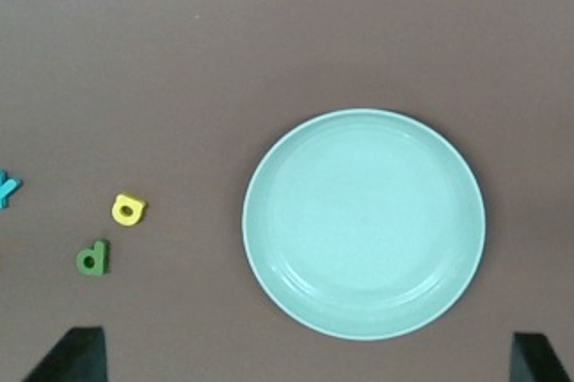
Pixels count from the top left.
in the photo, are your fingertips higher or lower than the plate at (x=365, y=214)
Lower.

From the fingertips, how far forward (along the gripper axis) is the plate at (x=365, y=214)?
41.1 cm forward.

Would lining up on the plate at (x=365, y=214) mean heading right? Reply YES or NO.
YES

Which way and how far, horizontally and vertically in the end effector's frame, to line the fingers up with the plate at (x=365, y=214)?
1.9 cm right and 8.7 cm down.

